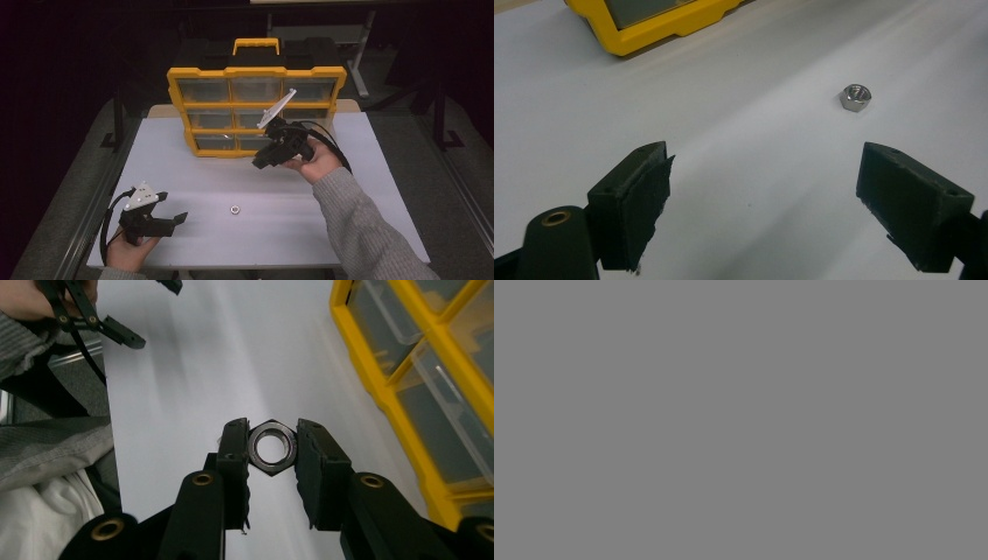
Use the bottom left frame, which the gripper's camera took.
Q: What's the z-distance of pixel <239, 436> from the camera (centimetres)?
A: 9.3
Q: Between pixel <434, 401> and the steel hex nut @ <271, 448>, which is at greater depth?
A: steel hex nut @ <271, 448>
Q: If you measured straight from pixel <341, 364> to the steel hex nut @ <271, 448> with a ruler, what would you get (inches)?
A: 5.5
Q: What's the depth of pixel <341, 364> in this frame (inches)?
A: 12.5
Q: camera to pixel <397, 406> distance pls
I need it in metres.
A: 0.268
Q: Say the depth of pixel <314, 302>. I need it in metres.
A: 0.356
